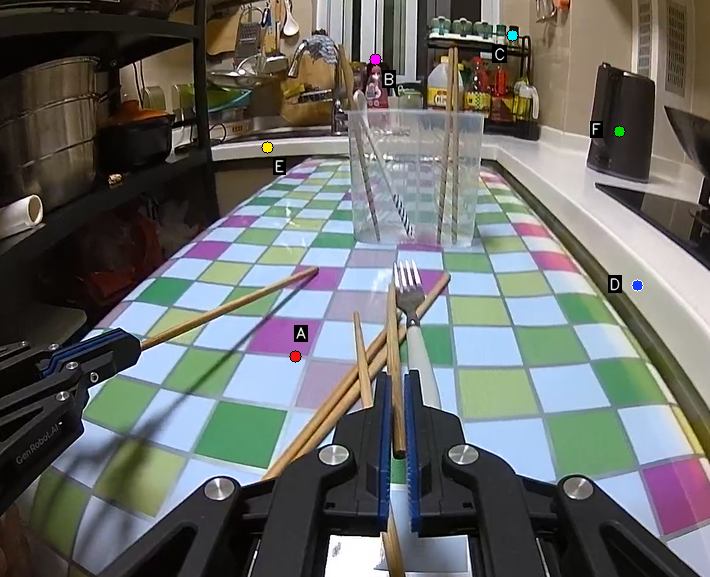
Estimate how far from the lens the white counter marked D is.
10.0 in.
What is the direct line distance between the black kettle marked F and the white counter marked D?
21.3 in.
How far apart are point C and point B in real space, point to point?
21.5 in.
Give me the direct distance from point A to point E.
33.7 in.
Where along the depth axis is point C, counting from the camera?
41.9 in.
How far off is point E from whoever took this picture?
37.9 in.
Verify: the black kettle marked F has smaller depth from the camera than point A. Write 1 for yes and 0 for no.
0
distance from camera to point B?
49.5 in.
